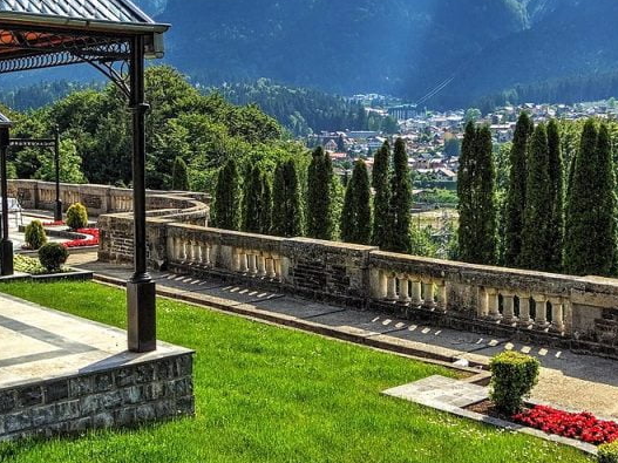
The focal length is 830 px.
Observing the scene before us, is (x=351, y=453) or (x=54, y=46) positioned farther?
(x=54, y=46)

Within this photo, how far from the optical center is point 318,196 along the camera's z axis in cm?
1961

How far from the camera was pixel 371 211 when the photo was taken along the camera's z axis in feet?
62.1

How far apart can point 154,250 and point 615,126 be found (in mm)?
15587

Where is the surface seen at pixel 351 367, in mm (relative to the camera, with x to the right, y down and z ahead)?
(431, 1412, 8695)

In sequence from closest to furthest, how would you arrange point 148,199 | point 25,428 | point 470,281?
1. point 25,428
2. point 470,281
3. point 148,199

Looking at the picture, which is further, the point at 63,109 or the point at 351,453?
the point at 63,109

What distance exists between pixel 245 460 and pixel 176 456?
0.47 m

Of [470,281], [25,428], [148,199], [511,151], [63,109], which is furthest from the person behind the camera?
[63,109]

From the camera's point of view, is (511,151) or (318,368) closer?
(318,368)

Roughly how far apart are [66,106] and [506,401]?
134 feet

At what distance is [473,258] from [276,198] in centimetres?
544

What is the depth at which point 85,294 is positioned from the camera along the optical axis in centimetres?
1227

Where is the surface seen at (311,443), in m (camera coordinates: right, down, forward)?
(0.01, 1.54, 6.06)

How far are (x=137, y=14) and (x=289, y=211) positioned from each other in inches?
504

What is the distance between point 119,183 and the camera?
30.4 meters

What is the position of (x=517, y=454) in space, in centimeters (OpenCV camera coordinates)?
(150, 161, 613)

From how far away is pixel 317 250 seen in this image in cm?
1253

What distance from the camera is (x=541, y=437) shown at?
258 inches

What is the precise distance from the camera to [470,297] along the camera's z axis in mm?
10677

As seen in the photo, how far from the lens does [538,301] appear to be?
10086 millimetres

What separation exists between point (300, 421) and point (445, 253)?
18.1 meters

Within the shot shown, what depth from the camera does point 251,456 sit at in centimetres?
574
